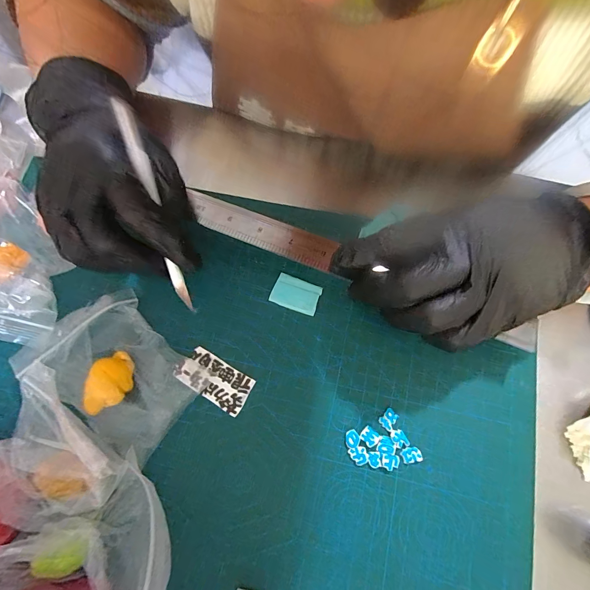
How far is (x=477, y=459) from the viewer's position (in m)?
0.219

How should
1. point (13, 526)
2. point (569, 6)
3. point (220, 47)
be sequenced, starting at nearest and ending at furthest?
point (569, 6)
point (13, 526)
point (220, 47)

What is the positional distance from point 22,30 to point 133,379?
305mm

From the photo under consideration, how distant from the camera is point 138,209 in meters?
0.189

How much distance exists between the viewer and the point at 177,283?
0.229 m

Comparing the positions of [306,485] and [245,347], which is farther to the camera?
[245,347]

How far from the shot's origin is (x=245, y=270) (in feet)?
0.890

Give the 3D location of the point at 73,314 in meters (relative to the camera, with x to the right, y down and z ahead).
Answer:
(-0.167, 0.015, 0.249)

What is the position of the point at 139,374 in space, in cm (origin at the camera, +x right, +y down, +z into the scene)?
(-11.6, 5.9, 24.5)

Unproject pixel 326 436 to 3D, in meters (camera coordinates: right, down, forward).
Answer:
(0.022, 0.098, 0.229)

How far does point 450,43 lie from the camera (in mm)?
201

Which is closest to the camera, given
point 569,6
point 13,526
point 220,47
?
point 569,6

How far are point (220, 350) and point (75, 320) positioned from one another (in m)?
0.109

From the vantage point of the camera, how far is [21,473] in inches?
8.25

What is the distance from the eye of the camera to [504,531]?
0.673 ft

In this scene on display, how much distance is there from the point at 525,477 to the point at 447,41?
10.94 inches

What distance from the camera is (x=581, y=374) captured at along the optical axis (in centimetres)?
23.9

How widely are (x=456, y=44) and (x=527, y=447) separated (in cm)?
26.0

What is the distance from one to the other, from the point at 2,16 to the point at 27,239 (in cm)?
109.7

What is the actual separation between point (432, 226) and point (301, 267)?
0.361 ft

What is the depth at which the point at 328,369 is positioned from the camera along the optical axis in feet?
0.799

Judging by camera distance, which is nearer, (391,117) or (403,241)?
(403,241)

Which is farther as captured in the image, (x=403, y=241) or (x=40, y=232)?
(x=40, y=232)
